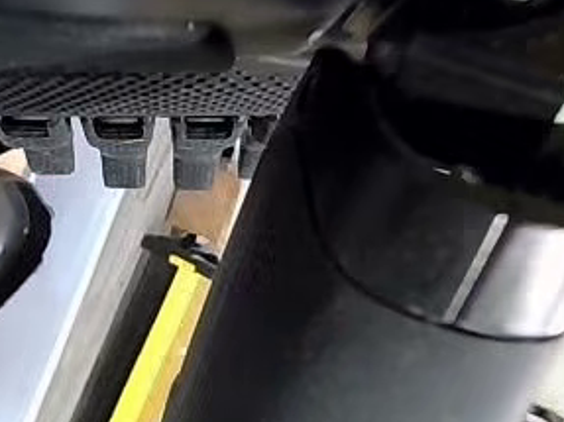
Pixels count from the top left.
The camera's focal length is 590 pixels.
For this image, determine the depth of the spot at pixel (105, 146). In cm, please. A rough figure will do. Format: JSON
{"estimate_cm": 13}

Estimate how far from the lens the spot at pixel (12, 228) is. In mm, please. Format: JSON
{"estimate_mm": 428}

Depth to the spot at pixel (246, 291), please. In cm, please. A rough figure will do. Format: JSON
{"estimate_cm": 7}

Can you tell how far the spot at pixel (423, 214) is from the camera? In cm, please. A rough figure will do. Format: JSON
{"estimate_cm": 6}

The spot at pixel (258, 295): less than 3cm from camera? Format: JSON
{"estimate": false}

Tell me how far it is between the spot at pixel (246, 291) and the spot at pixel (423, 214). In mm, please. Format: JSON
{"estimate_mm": 21}

